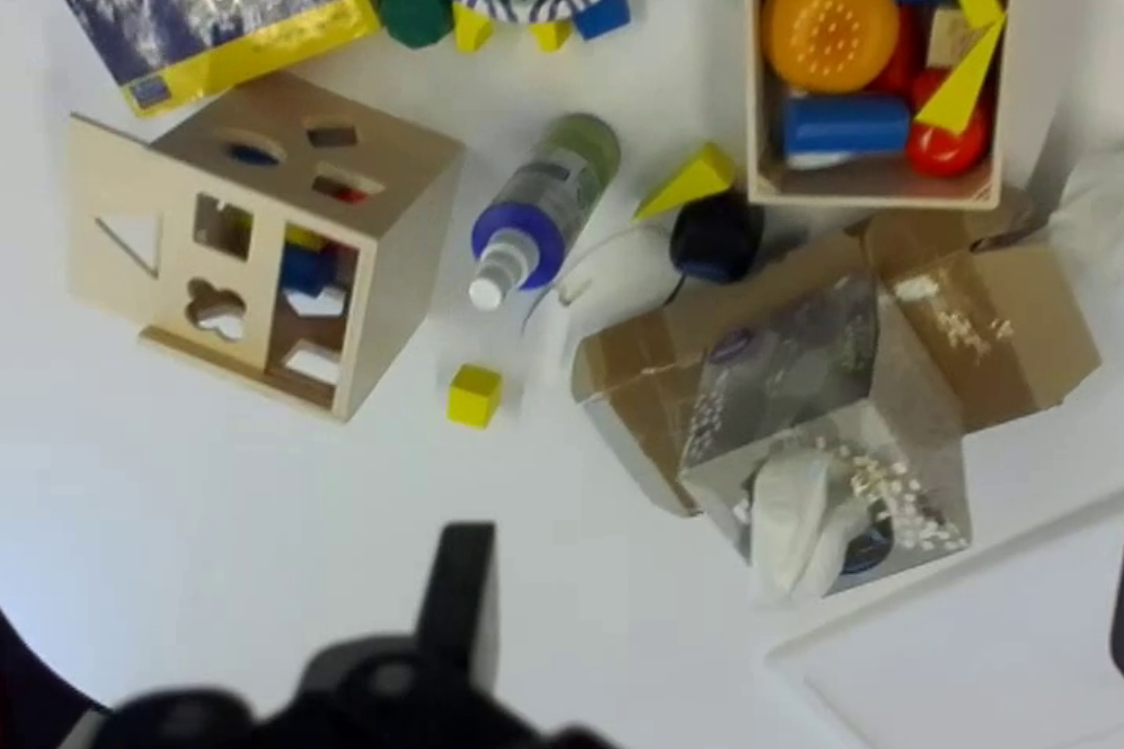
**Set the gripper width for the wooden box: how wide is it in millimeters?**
236 mm

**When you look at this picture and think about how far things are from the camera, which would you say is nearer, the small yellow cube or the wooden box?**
The wooden box

